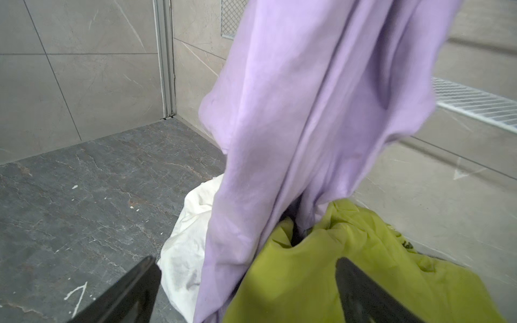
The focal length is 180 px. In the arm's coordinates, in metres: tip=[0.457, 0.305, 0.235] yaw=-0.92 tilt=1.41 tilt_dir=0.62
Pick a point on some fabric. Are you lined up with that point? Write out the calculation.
Fabric: at (322, 90)
Where the gripper would land if lowered straight down: below the picture
Gap right in the picture ≈ 0.026 m
Gap up in the picture ≈ 0.051 m
Picture right, in the arm's axes = (cos(yaw), sin(yaw)) = (cos(-0.92), sin(-0.92)) = (0.606, -0.796)
Picture up, in the arm's axes = (-sin(yaw), cos(yaw)) = (0.796, 0.606)
Move = gap right · picture right + gap up · picture up = 0.026 · (0.606, -0.796) + 0.051 · (0.796, 0.606) = (0.056, 0.010) m
Goal = tip + move = (0.457, 0.305) + (0.056, 0.010) = (0.513, 0.315) m
Length of the move = √(0.056² + 0.010²) = 0.057 m
Lined up (within 0.02 m)? 0.057 ≥ 0.02, so no
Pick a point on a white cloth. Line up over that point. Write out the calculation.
White cloth: at (182, 255)
Where the gripper would land if lowered straight down: below the picture
Gap right in the picture ≈ -0.059 m
Gap up in the picture ≈ 0.096 m
Picture right, in the arm's axes = (cos(yaw), sin(yaw)) = (cos(-0.92), sin(-0.92)) = (0.606, -0.796)
Picture up, in the arm's axes = (-sin(yaw), cos(yaw)) = (0.796, 0.606)
Move = gap right · picture right + gap up · picture up = -0.059 · (0.606, -0.796) + 0.096 · (0.796, 0.606) = (0.041, 0.105) m
Goal = tip + move = (0.457, 0.305) + (0.041, 0.105) = (0.498, 0.410) m
Length of the move = √(0.041² + 0.105²) = 0.113 m
Lined up to begin with (within 0.02 m)? 0.113 ≥ 0.02, so no
